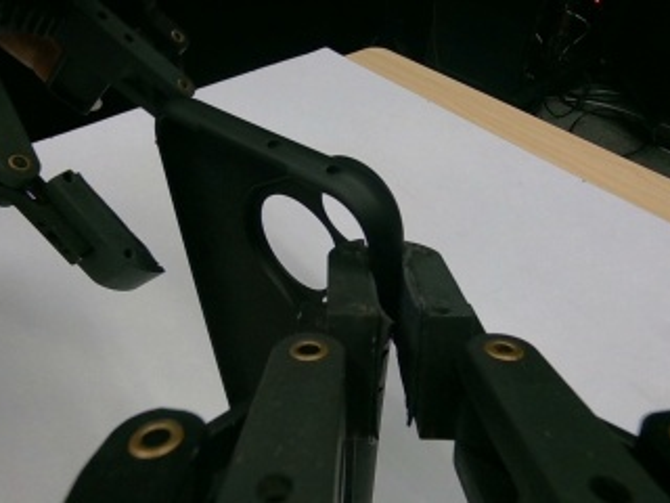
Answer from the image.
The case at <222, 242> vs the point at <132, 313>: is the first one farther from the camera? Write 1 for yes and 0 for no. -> 0
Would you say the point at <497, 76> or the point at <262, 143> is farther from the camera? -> It's the point at <497, 76>.
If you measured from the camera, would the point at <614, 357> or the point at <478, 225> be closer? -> The point at <614, 357> is closest.
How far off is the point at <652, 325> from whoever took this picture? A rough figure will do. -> Maybe 302 millimeters.
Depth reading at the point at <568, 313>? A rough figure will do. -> 313 millimeters.
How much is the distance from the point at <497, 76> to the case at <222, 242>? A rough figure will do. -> 1639 millimeters or so.
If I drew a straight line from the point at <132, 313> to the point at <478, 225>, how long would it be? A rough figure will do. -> Estimated: 277 millimeters.
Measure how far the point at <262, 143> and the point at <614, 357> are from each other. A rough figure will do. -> Best guess: 285 millimeters.
